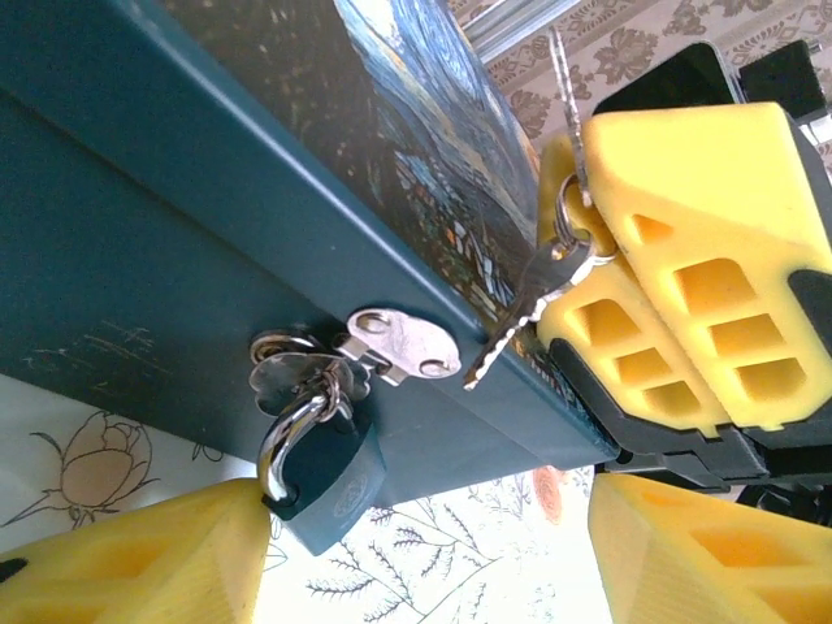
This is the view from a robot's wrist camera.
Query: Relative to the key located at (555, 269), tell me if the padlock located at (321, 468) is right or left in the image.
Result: left
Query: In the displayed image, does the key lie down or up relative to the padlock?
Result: up
